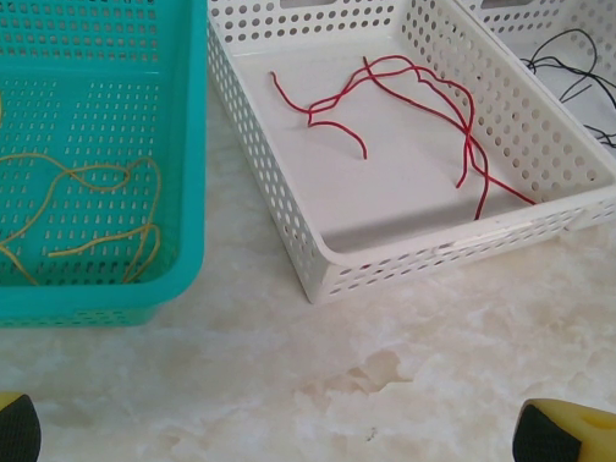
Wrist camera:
Tell me how far into the scene the teal basket @ [196, 131] sits, measured from the camera. Use cm. Reply in plain English.
=> Looks like 30.4 cm.
Any idea how far the point at [132, 127] is from the teal basket @ [196, 131], in cm? Reply in plain English.
=> It's about 16.7 cm.
The point at [471, 3] to the point at [325, 419], how far, in cm? Reply in plain English.
=> Just about 47.6 cm.
how far apart the point at [587, 282] and the point at [224, 353]
Use cm. Reply in plain English.
=> I'd say 31.1 cm.
Estimate the camera's range to the point at [132, 127]. Use cm. Reply in plain English.
=> It's 43.9 cm away.
How much more depth does the point at [325, 419] have than the point at [15, 314], in cm? Reply in plain English.
=> 9.8 cm, approximately.
Calculate the distance from the point at [291, 385] to the point at [15, 314]. Use cm. Reply in plain English.
=> ~18.0 cm
Depth to the point at [587, 282], please. Use cm. Reply in plain English.
=> The camera is 42.1 cm from the point at [587, 282].
